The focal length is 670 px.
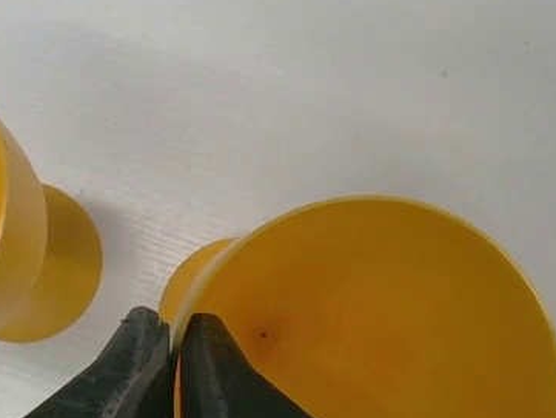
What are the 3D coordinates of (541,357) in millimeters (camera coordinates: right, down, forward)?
(58, 33, 155)

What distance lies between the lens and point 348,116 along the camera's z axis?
32.1 centimetres

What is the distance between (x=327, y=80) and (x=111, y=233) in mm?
124

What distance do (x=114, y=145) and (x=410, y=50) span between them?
0.147 m

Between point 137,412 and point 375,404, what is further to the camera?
point 375,404

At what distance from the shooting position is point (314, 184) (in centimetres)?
31.5

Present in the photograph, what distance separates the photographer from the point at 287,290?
0.178 metres

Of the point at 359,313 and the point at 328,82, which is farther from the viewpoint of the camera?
the point at 328,82

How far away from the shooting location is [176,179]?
307mm

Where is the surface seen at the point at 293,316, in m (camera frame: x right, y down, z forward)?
(0.004, 0.030, 0.185)

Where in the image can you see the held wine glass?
(387, 315)

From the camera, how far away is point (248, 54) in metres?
0.319

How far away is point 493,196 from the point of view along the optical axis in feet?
1.064

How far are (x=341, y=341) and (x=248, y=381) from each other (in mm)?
86

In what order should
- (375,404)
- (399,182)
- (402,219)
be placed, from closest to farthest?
(402,219) → (375,404) → (399,182)

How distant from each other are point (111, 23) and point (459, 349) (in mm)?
226

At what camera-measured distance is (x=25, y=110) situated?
0.990 feet

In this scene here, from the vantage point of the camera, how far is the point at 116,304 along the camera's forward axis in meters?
0.295
